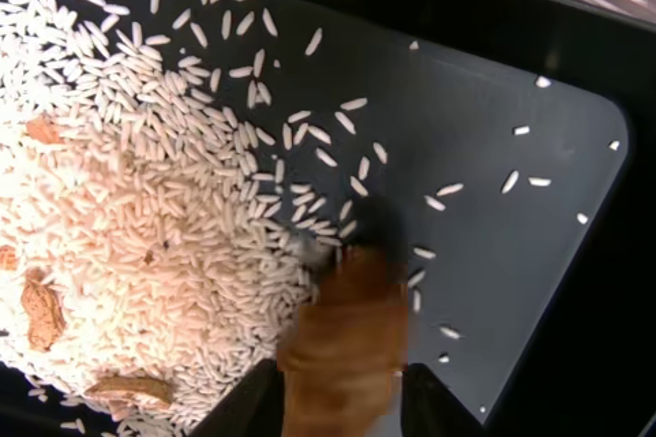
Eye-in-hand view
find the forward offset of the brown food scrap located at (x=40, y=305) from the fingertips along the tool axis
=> 44mm
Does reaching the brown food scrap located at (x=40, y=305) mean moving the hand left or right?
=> Left
